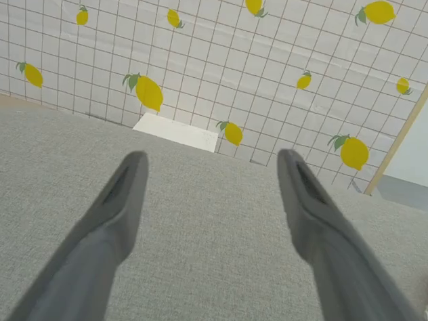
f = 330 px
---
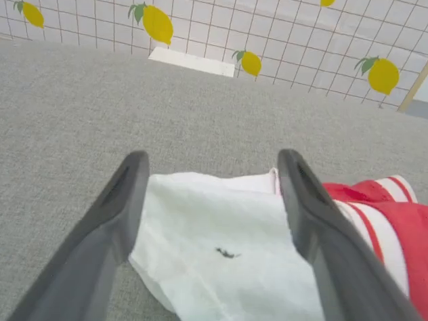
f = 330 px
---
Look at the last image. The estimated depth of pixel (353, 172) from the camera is 26.6 cm.
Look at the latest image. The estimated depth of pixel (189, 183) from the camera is 16.7 cm.
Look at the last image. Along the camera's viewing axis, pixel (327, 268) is 7.2 cm out.
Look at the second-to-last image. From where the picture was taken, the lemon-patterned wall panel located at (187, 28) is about 79.2 cm away.
